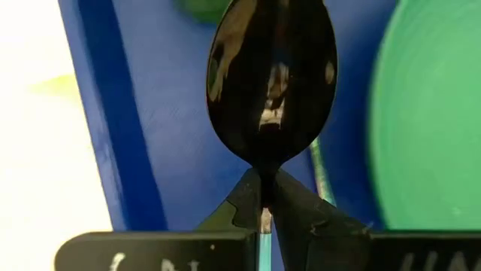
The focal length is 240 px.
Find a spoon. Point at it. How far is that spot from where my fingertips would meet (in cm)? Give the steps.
Where the fingertips would meet: at (265, 180), depth ≈ 11.0 cm
Spoon: at (273, 71), depth ≈ 8.7 cm
Ahead = object depth - fingertip depth = 8.7 - 11.0 = -2.3 cm
Right of the fingertips ≈ 0.1 cm
Down from the fingertips ≈ -4.3 cm
Total distance = √(ahead² + right² + down²) = √((-2.3)² + 0.1² + (-4.3)²) = 4.9 cm
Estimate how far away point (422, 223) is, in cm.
14.3
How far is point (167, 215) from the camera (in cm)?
14.6
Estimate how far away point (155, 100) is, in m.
0.15
